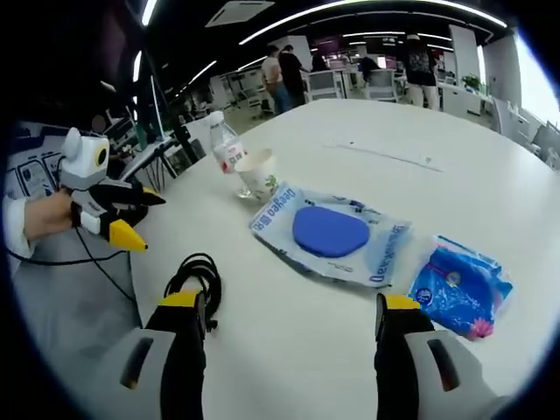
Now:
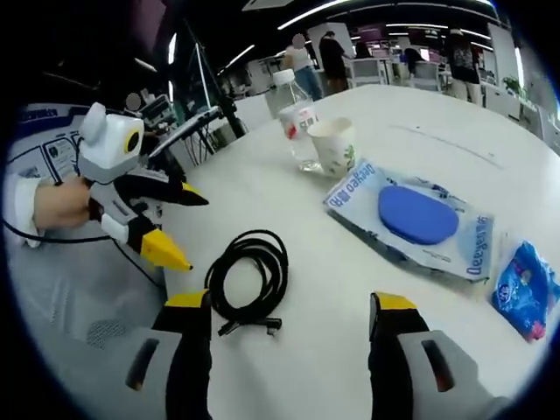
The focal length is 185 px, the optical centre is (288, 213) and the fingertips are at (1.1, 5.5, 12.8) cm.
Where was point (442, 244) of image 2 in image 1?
[349, 256]
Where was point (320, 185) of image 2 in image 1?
[251, 210]
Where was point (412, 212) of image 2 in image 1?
[322, 229]
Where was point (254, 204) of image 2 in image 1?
[197, 230]
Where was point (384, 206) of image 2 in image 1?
[298, 226]
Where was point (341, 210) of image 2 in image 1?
[262, 232]
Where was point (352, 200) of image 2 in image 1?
[272, 223]
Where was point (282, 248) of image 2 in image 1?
[213, 266]
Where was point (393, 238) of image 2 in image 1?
[301, 254]
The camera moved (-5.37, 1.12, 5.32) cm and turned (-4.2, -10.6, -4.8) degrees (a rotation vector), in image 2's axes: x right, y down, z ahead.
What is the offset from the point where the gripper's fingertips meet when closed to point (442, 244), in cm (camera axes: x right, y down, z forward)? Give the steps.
In image 1: (349, 256)
Lens distortion: too large to triangulate
Depth by eye ≈ 14.0 cm
Right of the camera ≈ 15.8 cm
Down from the camera ≈ 3.2 cm
From the fingertips = (right, down, depth) - fingertips = (15.8, 3.2, 14.0) - (1.1, 5.5, 12.8) = (14.7, -2.3, 1.2) cm
Would closing now pinch that exact spot? no
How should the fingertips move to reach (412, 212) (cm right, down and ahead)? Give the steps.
In image 1: (322, 229)
Lens distortion: too large to triangulate
Depth by eye ≈ 17.7 cm
Right of the camera ≈ 14.1 cm
Down from the camera ≈ -0.1 cm
From the fingertips = (right, down, depth) - fingertips = (14.1, -0.1, 17.7) - (1.1, 5.5, 12.8) = (13.0, -5.6, 4.9) cm
Would closing now pinch that exact spot? no
